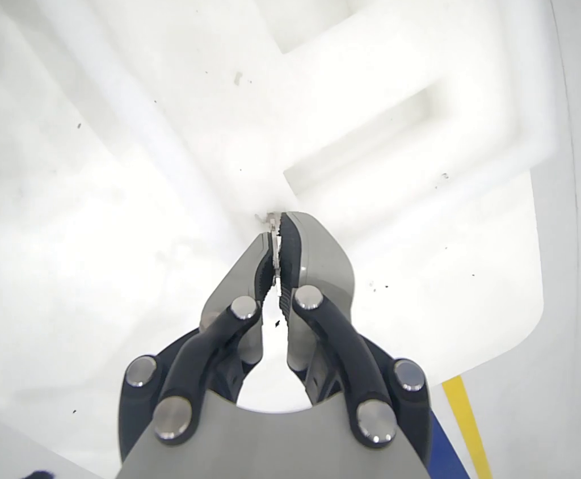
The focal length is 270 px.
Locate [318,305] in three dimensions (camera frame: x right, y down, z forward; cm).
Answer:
(0.8, 1.9, 7.9)

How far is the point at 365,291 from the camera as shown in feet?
0.816

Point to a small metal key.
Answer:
(276, 239)

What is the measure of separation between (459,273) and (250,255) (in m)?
0.225

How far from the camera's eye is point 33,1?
0.419ft

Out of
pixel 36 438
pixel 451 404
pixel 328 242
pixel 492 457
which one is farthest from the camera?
pixel 492 457

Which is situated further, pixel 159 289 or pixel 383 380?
pixel 159 289

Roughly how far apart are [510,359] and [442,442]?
1.390m

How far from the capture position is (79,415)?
0.289 m

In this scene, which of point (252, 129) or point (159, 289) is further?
point (159, 289)

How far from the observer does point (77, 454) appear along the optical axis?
32.3 cm

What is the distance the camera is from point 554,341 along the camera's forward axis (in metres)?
1.309

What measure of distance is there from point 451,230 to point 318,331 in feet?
0.667

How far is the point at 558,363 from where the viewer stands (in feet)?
4.598

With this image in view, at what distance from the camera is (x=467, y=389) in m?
1.394

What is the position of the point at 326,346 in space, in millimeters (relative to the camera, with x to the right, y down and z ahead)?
(9, 28, 72)

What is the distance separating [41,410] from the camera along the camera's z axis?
0.917 ft

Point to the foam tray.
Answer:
[384,114]

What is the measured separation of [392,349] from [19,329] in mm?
363
